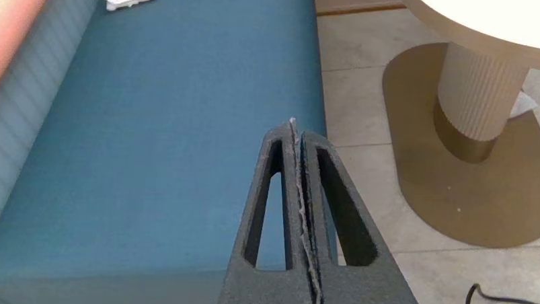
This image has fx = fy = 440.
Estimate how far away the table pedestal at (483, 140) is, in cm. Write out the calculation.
True size ~ 38.1 cm
Edges: (397, 169), (537, 123)
Apparent size = sqrt((537 - 397)**2 + (169 - 123)**2) = 147 px
Distance from the camera = focal length * true size / apparent size = 440 * 38.1 / 147 = 114.0 cm
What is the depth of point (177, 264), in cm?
64.5
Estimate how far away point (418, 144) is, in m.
1.123
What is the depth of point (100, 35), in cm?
103.3
